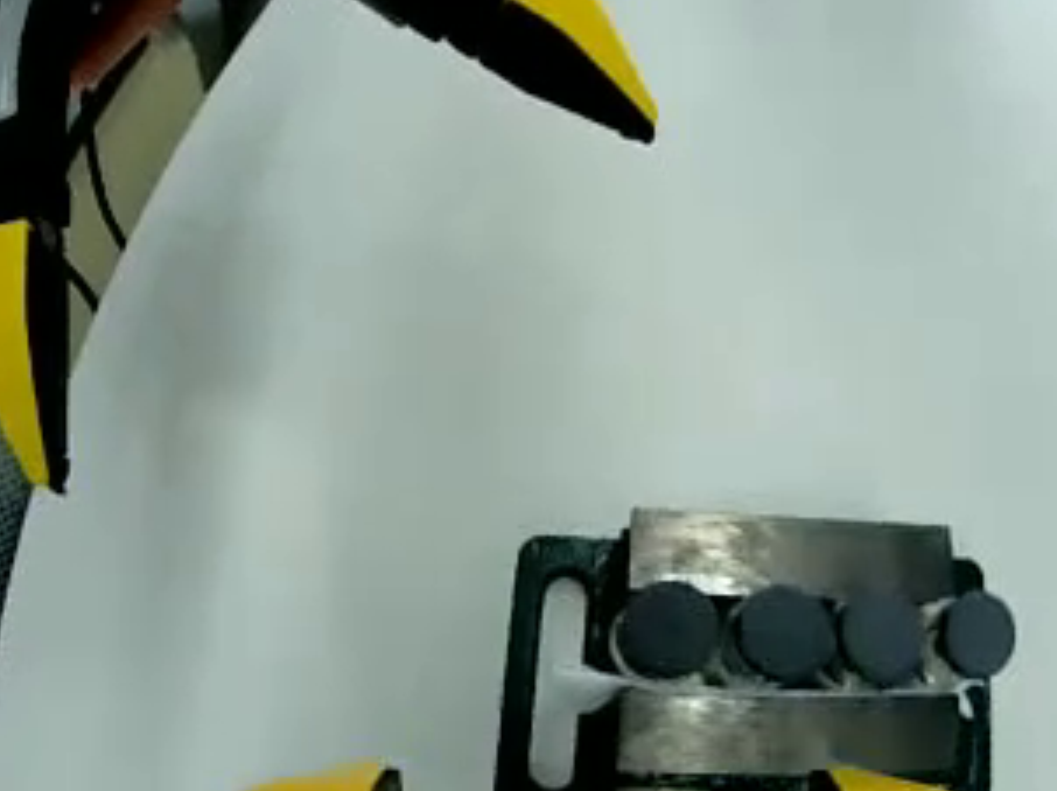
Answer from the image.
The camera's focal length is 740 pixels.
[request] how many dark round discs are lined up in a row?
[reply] four of them
[request] Quick one: is the object seen at (663, 635) under 1 centimeter wide?
[reply] No
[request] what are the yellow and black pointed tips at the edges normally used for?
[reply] they look like gripper fingers, which are used for grabbing and holding things.
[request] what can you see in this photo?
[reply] there's a black frame holding metal bars and dark round pieces on a white surface, with yellow and black gripper tips around the edges and some cables at the top left.
